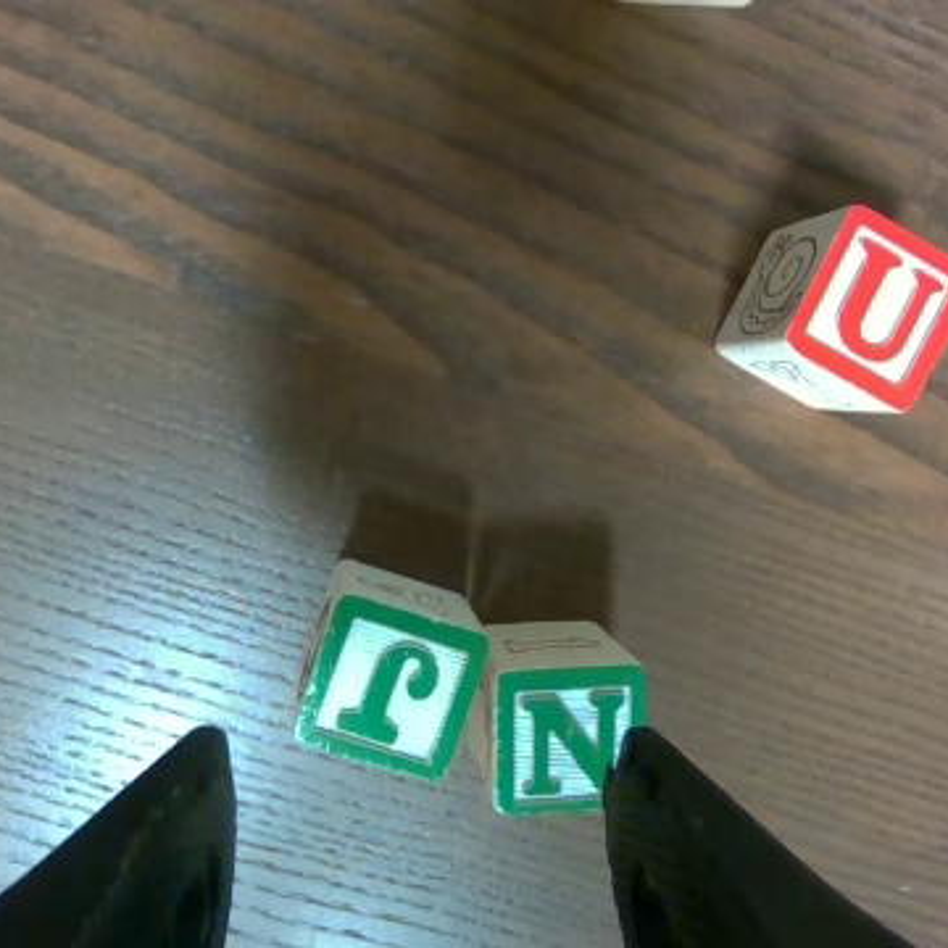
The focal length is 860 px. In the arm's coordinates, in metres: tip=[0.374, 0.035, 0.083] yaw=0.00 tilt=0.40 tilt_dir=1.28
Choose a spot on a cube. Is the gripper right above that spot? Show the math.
Cube: at (393, 670)
Going straight down, the gripper lands at: (366, 635)
Offset right in the image ≈ 0.005 m
Offset up in the image ≈ -0.006 m
Image right, in the arm's axes = (cos(yaw), sin(yaw)) = (cos(0.00), sin(0.00)) = (1.000, 0.000)
Image up, in the arm's axes = (-sin(yaw), cos(yaw)) = (0.000, 1.000)
Move = offset right · image right + offset up · image up = 0.005 · (1.000, 0.000) + (-0.006) · (0.000, 1.000) = (0.005, -0.006) m
New position = tip + move = (0.374, 0.035) + (0.005, -0.006) = (0.379, 0.029) m
Distance to move = √(0.005² + (-0.006)²) = 0.008 m
Lined up (within 0.02 m)? 0.008 < 0.02, so yes
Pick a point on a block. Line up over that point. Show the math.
Block: at (838, 327)
Going straight down, the gripper lands at: (366, 635)
Offset right in the image ≈ 0.088 m
Offset up in the image ≈ 0.058 m
Image right, in the arm's axes = (cos(yaw), sin(yaw)) = (cos(0.00), sin(0.00)) = (1.000, 0.000)
Image up, in the arm's axes = (-sin(yaw), cos(yaw)) = (0.000, 1.000)
Move = offset right · image right + offset up · image up = 0.088 · (1.000, 0.000) + 0.058 · (0.000, 1.000) = (0.088, 0.058) m
New position = tip + move = (0.374, 0.035) + (0.088, 0.058) = (0.462, 0.093) m
Distance to move = √(0.088² + 0.058²) = 0.105 m
Already lined up (within 0.02 m)? 0.105 ≥ 0.02, so no
